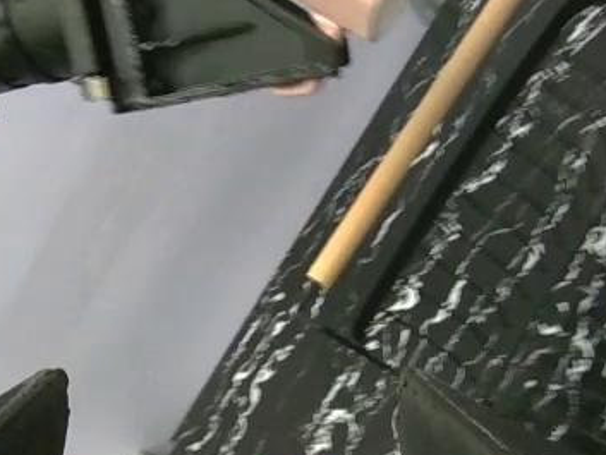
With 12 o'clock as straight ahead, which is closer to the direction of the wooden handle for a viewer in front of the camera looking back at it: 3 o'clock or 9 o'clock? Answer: 9 o'clock
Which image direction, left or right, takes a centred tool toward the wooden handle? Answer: right
